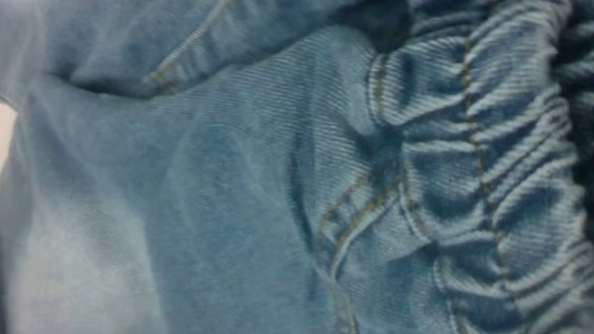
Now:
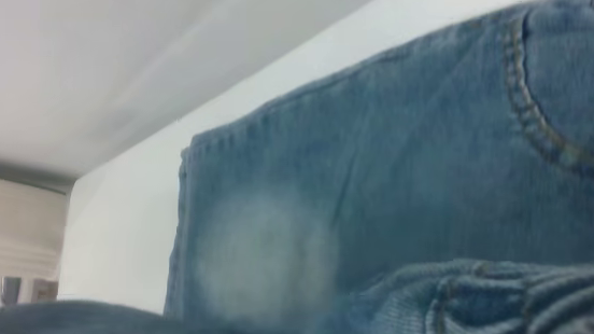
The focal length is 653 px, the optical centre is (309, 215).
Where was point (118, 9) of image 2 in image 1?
out of view
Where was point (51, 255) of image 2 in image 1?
out of view
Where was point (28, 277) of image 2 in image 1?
out of view
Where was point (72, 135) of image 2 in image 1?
out of view
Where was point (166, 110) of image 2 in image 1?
out of view
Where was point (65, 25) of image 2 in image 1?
out of view
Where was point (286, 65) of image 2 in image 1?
out of view
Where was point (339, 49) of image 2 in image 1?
out of view
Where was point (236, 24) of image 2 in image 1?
out of view
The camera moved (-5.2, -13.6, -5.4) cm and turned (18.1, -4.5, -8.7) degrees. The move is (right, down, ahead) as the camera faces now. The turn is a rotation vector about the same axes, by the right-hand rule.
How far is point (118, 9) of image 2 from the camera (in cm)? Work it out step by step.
Match in image 1: out of view, so can't triangulate
Estimated depth ~ 55.3 cm
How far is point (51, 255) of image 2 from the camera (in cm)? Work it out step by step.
Match in image 1: out of view, so can't triangulate
Estimated depth ~ 105.3 cm
